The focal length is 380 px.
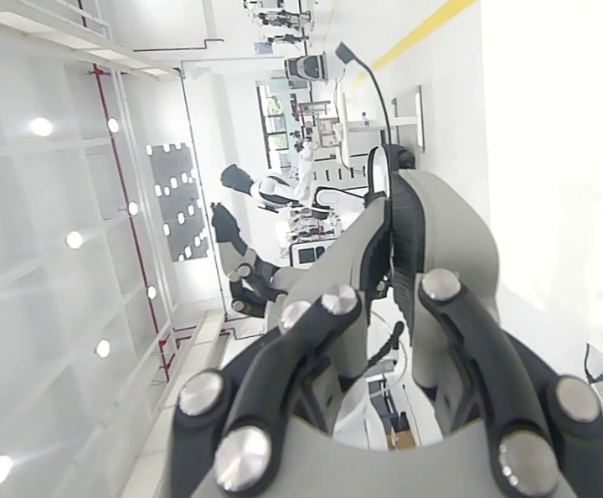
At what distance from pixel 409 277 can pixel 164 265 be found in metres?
7.773

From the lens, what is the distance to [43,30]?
5322mm

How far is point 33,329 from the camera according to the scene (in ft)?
17.125

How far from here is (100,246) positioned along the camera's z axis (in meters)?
6.262

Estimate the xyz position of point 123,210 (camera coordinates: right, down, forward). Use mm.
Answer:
(-2774, -714, 6961)

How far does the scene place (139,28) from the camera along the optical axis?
6704 mm

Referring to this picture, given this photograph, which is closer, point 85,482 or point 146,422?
point 85,482

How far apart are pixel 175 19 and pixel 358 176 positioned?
508.0 cm

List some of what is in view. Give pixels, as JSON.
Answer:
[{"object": "black zip tie", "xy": [385, 104]}]

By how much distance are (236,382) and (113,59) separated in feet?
25.570

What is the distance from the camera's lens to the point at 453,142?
2.034 m

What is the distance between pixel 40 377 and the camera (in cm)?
515.3

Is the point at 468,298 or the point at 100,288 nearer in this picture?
the point at 468,298

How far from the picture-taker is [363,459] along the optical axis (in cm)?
6.3

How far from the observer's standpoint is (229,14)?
6.484 meters

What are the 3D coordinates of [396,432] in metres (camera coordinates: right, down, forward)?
(1.104, 1.982, 4.281)

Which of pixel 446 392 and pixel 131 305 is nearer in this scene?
pixel 446 392

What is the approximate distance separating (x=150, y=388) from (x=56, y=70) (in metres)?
4.839
